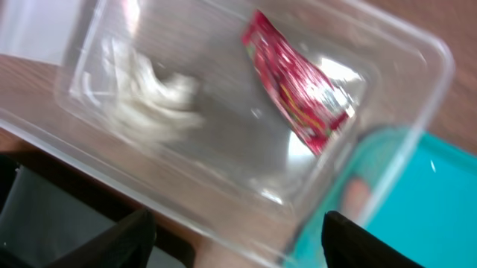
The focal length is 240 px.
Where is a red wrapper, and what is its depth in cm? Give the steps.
Position in the image: (311, 103)
Opposite edges: (242, 38), (336, 130)
Size in pixels = sqrt((336 - 242)^2 + (130 - 38)^2) = 132 px
Real size ≈ 13.4 cm
Distance = focal length * real size / size in pixels = 240 * 13.4 / 132 = 24.4 cm
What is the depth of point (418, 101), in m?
0.24
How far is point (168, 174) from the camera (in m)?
0.28
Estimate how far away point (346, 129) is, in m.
0.25
